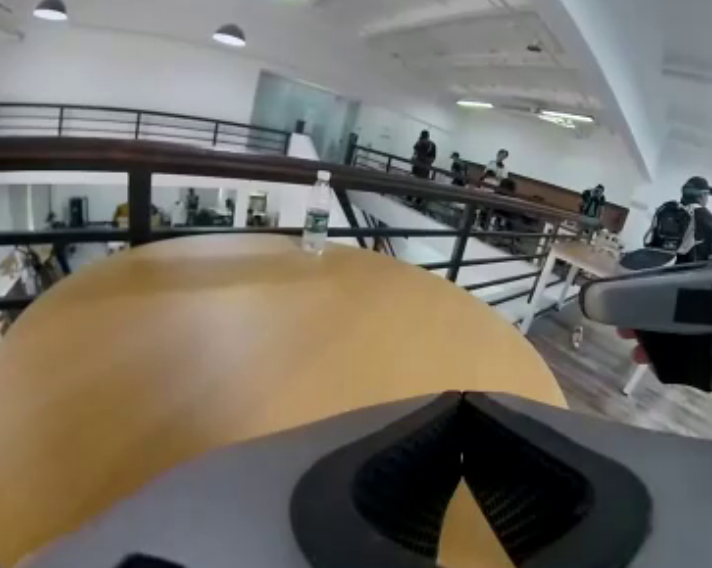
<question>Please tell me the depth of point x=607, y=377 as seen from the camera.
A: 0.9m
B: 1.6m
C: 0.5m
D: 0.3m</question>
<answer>B</answer>
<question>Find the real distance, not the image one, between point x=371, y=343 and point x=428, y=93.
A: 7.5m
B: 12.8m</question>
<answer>A</answer>
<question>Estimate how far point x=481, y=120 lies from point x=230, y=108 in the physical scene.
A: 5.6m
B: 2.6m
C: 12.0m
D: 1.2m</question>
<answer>A</answer>
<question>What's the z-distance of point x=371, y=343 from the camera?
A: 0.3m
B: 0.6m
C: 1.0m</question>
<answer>B</answer>
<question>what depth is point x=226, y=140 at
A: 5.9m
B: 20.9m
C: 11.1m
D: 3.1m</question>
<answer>A</answer>
